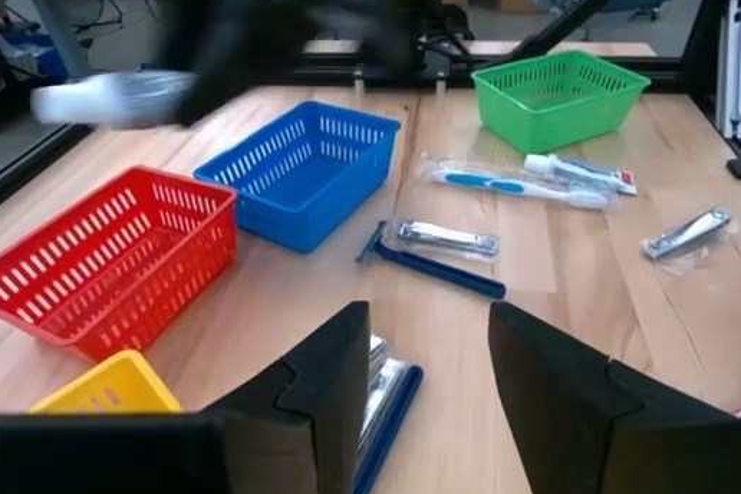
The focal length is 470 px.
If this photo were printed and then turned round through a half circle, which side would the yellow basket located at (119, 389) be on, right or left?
right

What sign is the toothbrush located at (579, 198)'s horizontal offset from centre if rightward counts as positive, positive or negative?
positive

